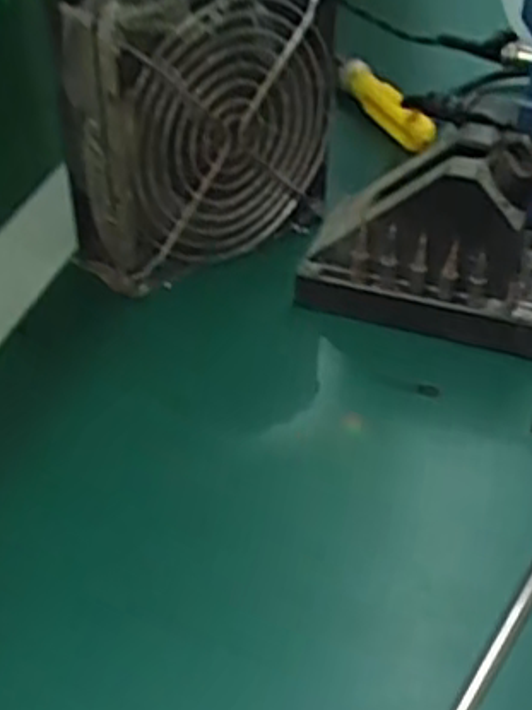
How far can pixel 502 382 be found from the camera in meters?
0.415

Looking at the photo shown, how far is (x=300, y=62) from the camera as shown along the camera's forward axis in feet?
1.415

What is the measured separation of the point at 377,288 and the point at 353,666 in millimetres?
190

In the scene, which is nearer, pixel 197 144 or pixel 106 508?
pixel 197 144

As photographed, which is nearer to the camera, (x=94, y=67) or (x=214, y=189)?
(x=94, y=67)

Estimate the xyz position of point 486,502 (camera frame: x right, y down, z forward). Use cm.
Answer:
(10.1, 6.7, 43.3)

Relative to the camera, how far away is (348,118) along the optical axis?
593mm

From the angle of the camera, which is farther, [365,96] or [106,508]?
[365,96]

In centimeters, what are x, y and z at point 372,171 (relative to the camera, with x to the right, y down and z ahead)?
(6.3, -10.8, 58.6)

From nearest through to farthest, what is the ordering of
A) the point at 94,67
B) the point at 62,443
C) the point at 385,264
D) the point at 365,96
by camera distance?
the point at 94,67
the point at 385,264
the point at 62,443
the point at 365,96

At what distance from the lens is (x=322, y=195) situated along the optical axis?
1.594 feet

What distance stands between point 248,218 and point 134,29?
11.7 centimetres

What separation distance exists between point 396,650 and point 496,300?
0.600 feet

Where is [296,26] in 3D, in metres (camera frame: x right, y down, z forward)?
(0.013, -0.137, 0.423)

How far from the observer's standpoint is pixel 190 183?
16.65 inches

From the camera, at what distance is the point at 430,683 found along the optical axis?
0.469m

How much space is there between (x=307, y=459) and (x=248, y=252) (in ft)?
0.336

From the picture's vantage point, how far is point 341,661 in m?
0.469

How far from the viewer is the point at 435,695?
0.468 metres

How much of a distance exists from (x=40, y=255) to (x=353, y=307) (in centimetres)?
14.5

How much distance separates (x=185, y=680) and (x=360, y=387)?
173 millimetres

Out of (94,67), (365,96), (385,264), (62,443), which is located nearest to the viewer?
(94,67)

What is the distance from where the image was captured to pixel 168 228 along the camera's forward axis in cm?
42.6
